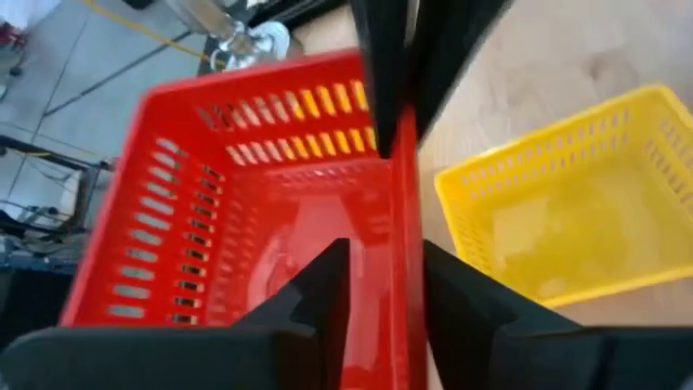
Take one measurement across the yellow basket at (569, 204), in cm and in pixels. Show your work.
Real size ≈ 11.2 cm
Edges: (555, 124), (608, 294)
Apparent size = sqrt((608 - 555)^2 + (294 - 124)^2) = 178 px
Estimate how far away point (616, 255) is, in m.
0.242
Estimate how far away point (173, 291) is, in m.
0.153
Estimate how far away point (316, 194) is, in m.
0.173
